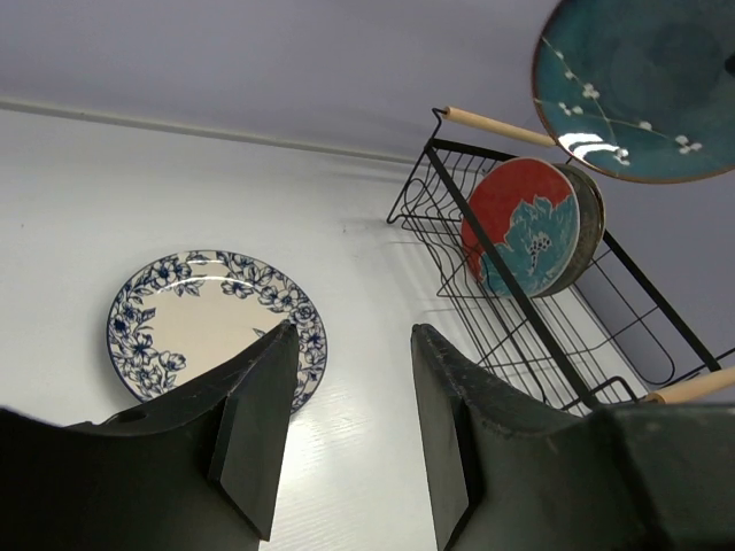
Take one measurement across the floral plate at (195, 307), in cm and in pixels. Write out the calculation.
True size ~ 21.2 cm
Edges: (108, 320), (325, 337)
Apparent size = sqrt((325 - 108)**2 + (337 - 320)**2) = 218 px
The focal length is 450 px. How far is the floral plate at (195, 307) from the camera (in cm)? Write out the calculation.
Distance from the camera = focal length * true size / apparent size = 450 * 21.2 / 218 = 43.8 cm
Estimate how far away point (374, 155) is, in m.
0.852
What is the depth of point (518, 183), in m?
0.673
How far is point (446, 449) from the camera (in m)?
0.085
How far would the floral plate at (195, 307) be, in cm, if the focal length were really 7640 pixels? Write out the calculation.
Distance from the camera = focal length * true size / apparent size = 7640 * 21.2 / 218 = 743.0 cm
